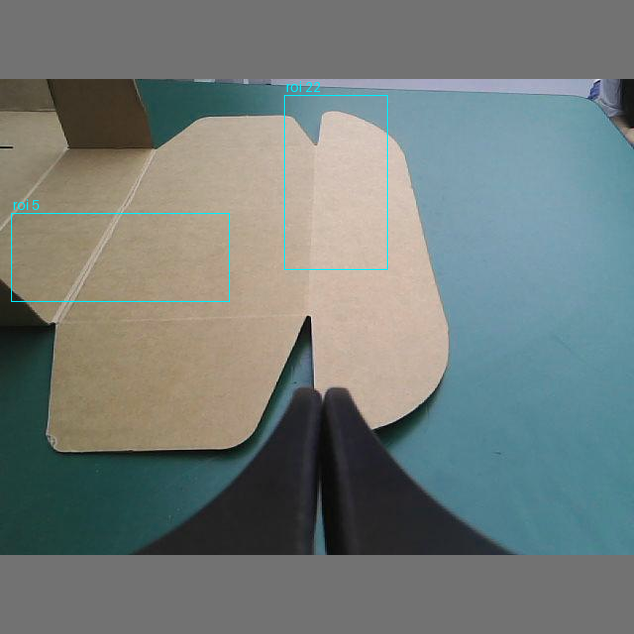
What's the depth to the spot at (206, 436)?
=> 11 inches
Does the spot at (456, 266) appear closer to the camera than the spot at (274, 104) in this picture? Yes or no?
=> yes
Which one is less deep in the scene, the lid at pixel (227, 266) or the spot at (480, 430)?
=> the spot at (480, 430)
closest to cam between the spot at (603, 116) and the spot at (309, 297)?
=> the spot at (309, 297)
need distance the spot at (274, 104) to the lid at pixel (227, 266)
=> 13 inches
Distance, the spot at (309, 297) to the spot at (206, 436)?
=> 5 inches
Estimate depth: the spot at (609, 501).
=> 10 inches
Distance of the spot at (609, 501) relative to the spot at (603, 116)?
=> 22 inches
